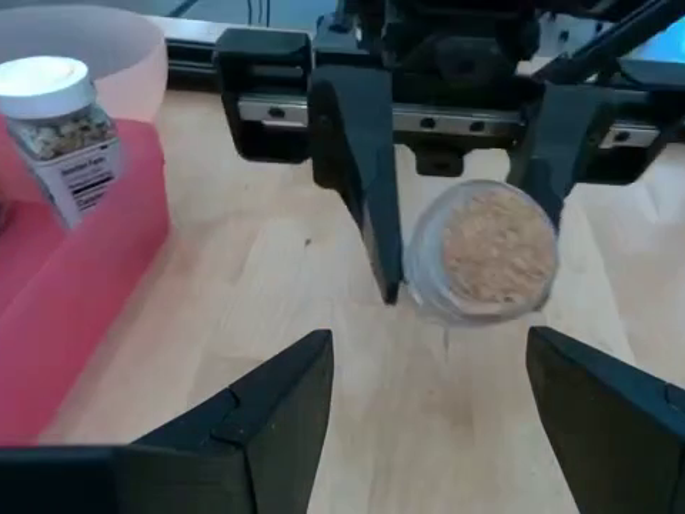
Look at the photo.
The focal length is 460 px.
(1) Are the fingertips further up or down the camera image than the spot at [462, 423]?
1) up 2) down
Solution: 1)
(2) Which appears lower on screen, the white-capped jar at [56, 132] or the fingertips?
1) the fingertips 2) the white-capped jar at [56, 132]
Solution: 1)
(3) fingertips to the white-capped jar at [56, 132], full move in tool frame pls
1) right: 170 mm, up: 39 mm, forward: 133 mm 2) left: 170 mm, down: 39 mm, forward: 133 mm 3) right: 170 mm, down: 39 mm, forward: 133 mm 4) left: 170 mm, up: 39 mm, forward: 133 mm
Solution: 4)
